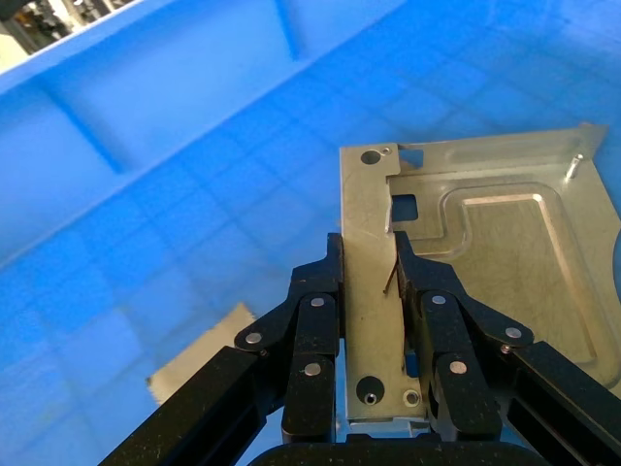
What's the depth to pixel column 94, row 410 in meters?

Pixel column 94, row 410 has a depth from the camera of 0.197 m.

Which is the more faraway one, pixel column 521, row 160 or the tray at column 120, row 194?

Of pixel column 521, row 160 and the tray at column 120, row 194, the more distant from the viewpoint is the tray at column 120, row 194.

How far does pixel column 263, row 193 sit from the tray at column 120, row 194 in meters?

The vector from the tray at column 120, row 194 to pixel column 263, row 193 has a length of 0.097 m.

